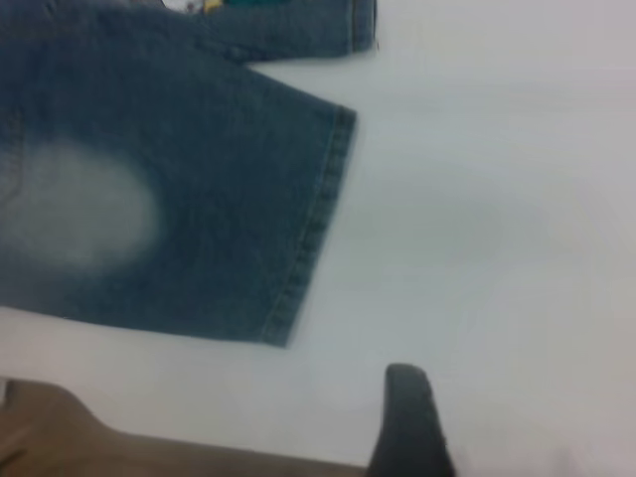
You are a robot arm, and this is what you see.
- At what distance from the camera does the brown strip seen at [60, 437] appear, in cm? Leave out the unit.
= 39.3
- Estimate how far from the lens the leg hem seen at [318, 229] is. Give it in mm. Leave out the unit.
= 418
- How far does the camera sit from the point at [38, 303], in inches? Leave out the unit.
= 16.8
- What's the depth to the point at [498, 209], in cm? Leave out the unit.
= 40.5
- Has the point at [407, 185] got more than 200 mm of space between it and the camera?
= Yes
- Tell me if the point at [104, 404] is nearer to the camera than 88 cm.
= Yes
